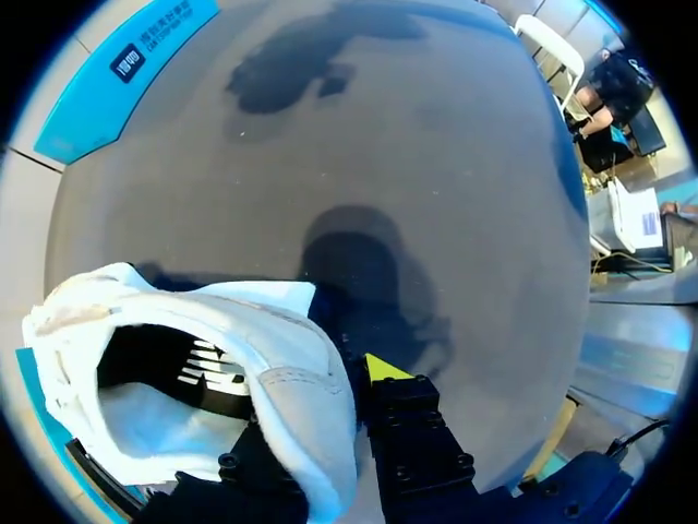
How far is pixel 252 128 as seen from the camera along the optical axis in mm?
160

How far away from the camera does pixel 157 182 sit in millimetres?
156

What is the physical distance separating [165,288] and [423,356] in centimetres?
21.6

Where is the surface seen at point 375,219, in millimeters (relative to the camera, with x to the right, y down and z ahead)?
(20, -33, 157)

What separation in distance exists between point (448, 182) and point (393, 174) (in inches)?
1.80

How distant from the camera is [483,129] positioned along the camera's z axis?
0.165m

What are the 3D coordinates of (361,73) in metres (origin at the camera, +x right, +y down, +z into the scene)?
(0.014, -0.188, 0.166)

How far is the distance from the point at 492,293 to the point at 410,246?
0.079 m

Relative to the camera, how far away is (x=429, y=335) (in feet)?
0.504

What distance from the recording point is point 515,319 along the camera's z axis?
15.5 centimetres

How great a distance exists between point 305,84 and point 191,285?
204 mm

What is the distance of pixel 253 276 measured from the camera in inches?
6.06

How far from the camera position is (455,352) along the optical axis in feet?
0.503

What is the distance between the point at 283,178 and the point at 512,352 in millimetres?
237

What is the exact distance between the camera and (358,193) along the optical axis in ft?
0.519

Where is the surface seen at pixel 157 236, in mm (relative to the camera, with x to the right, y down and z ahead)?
(-170, -28, 154)

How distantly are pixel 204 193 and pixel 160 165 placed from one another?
0.081 meters

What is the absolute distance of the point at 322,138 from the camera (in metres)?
0.160
